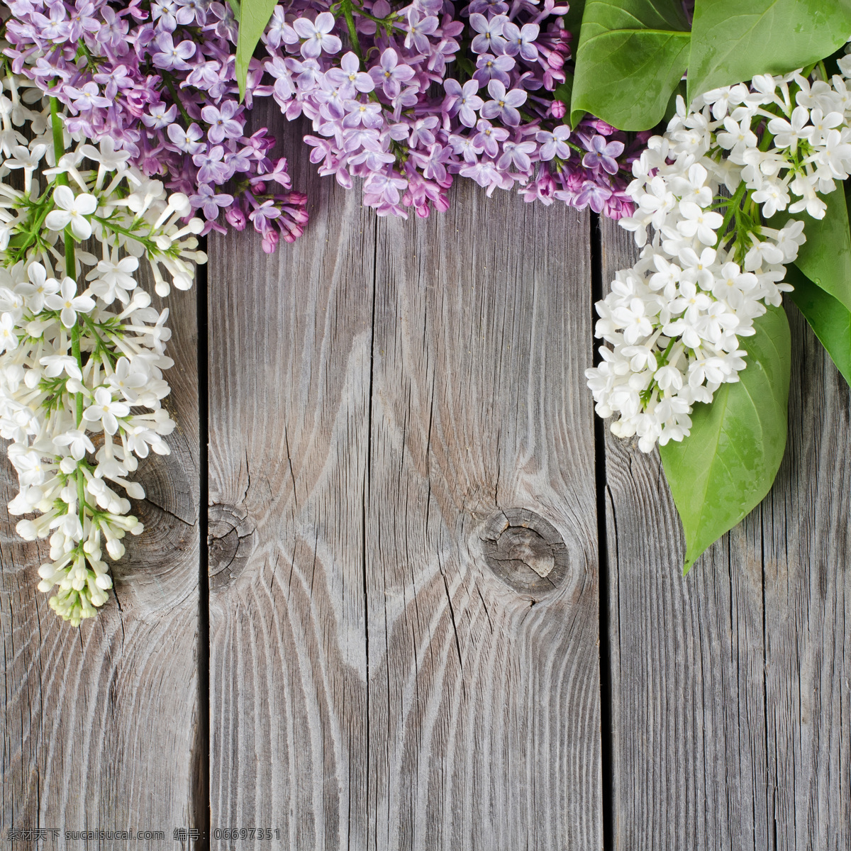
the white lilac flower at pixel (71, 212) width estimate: 0.018 m
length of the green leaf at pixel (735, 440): 0.093 m
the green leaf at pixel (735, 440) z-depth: 0.312 m
